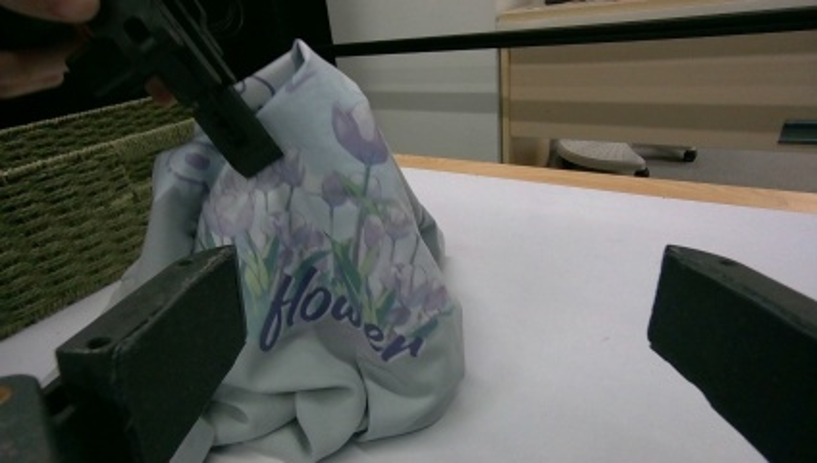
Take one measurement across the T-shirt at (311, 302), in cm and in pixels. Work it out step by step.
True span: about 18.4 cm
Endpoints: (195, 140), (405, 433)
Span in pixels = sqrt((405 - 195)^2 + (433 - 140)^2) = 360 px
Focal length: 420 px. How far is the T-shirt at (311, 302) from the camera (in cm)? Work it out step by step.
Depth = focal length * true span / span in pixels = 420 * 18.4 / 360 = 21.5 cm
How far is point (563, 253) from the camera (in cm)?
34.3
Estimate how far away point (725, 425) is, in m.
0.200
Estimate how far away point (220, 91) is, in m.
0.185
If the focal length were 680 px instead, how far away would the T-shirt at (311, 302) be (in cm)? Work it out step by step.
Depth = focal length * true span / span in pixels = 680 * 18.4 / 360 = 34.8 cm
